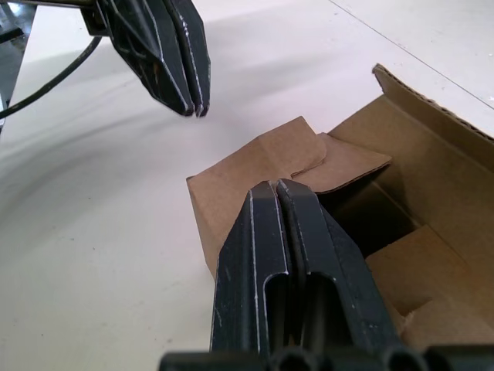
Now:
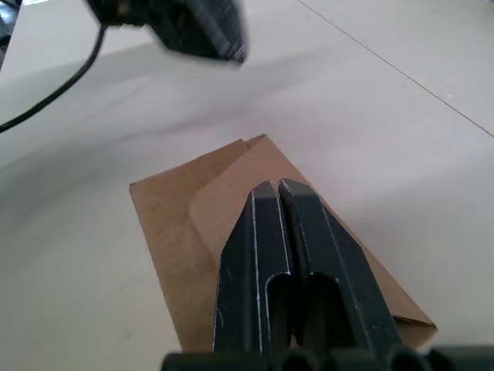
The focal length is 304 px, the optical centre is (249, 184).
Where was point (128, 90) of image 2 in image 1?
hidden
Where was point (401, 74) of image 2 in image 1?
[441, 75]
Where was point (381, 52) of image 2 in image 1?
[418, 52]
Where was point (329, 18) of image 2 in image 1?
[360, 17]
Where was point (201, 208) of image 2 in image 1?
hidden
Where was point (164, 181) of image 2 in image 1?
[227, 179]
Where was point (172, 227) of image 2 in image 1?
hidden
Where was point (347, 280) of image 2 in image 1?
on the gripper
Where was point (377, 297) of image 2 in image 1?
on the gripper
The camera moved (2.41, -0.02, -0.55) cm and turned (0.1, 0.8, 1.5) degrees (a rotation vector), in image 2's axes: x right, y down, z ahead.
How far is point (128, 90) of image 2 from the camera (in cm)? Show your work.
In image 1: hidden, so can't triangulate
Depth ≈ 27.3 cm
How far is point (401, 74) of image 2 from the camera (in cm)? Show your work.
In image 1: (441, 75)
Lens distortion: small
Without the rotation = (441, 75) rotated by (-0.1, -0.8, -1.5) degrees = (432, 72)
Parallax in x = 432 − 401 = 31 px
Pixels from centre = 432 − 249 = 183 px
Depth = (focal length × move right − pixels from centre × move ahead) / parallax = (304 × 2.41 − 183 × (-0.55)) / 31 = (732.64 − (-100.65)) / 31 = 833.29 / 31 = 26.9 cm
